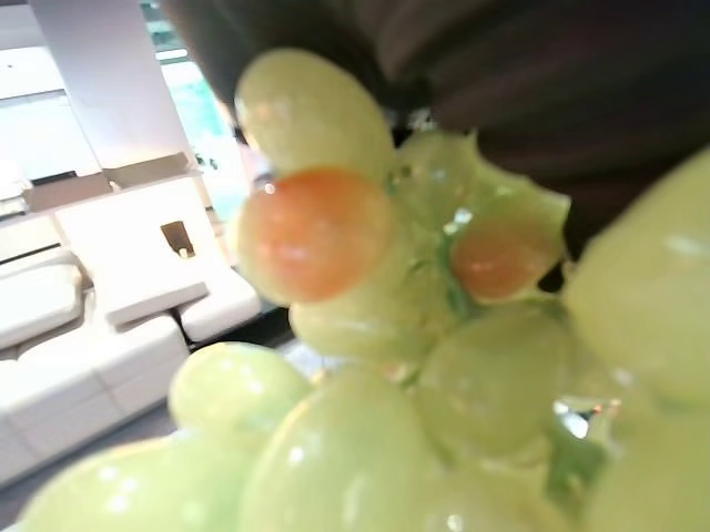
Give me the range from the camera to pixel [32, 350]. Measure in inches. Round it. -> Somewhere near 52 in.
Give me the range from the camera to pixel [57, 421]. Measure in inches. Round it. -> Somewhere near 46 in.
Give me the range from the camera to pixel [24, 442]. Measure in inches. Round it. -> Somewhere near 44 in.
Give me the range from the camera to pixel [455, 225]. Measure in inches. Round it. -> Somewhere near 3 in.
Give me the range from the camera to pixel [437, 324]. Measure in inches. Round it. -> Somewhere near 3 in.
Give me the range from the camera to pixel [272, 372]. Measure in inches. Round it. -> Somewhere near 3 in.
